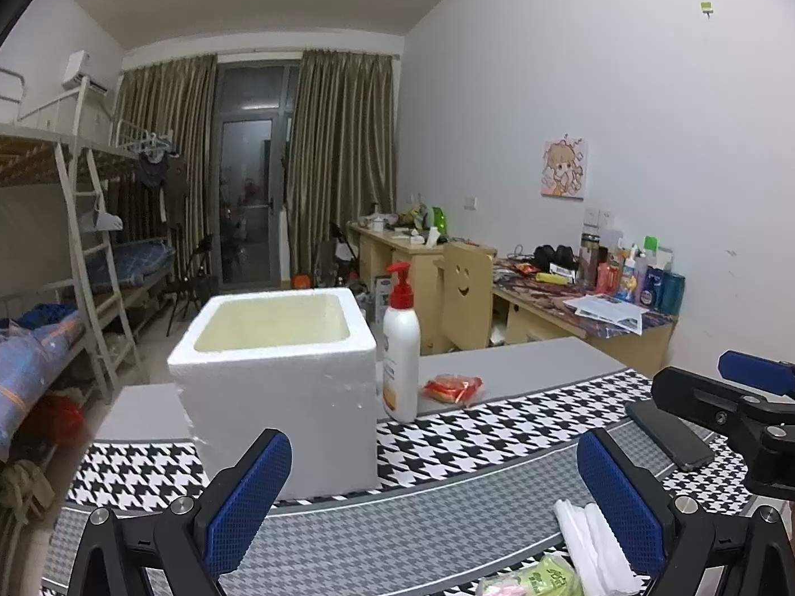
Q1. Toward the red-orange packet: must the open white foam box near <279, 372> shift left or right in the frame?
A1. right

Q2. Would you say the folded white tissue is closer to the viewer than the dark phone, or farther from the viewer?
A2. closer

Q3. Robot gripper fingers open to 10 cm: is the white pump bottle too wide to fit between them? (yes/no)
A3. No.

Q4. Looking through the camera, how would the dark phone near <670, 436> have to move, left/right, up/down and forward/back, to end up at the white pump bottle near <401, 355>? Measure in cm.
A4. 37.1 to the left; 12.1 up; 1.4 forward

